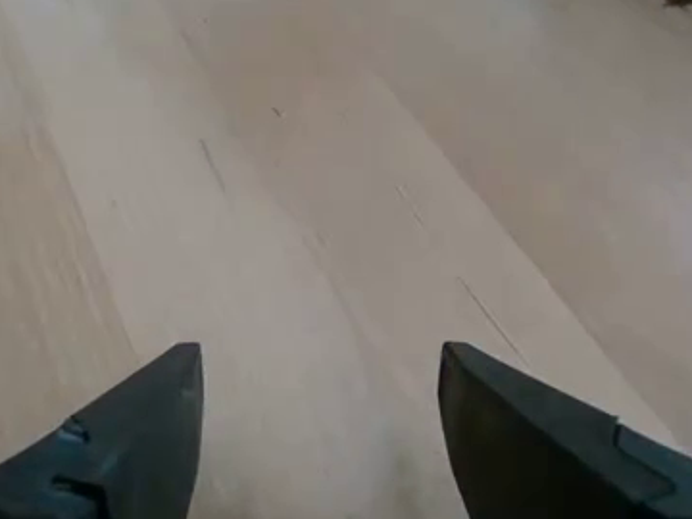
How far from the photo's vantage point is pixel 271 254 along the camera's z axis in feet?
0.480

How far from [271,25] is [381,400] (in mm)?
125

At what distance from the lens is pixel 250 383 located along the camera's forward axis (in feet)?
0.420

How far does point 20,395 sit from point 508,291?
0.355ft

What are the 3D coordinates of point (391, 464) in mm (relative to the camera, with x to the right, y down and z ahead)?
(8, 39, 121)

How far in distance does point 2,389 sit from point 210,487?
4.9cm

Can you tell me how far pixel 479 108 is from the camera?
0.589 ft

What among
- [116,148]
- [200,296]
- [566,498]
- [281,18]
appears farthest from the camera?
[281,18]

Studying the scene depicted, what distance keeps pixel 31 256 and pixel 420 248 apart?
92mm

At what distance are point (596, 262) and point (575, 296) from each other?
0.039 feet

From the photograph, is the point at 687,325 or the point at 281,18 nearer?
the point at 687,325

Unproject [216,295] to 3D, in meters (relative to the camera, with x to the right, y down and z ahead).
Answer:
(-0.029, 0.008, 0.139)

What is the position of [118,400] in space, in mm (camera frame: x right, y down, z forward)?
(-30, 19, 79)

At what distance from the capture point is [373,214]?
15.5 centimetres

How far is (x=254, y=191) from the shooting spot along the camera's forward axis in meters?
0.157

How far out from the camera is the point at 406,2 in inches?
8.10

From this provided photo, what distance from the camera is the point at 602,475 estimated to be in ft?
0.223

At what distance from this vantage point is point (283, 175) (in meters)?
0.160

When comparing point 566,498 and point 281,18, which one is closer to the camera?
point 566,498

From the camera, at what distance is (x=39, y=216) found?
0.484 feet

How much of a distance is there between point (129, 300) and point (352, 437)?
0.057 m

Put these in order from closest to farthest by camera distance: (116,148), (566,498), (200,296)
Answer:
1. (566,498)
2. (200,296)
3. (116,148)

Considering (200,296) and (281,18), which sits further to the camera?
(281,18)
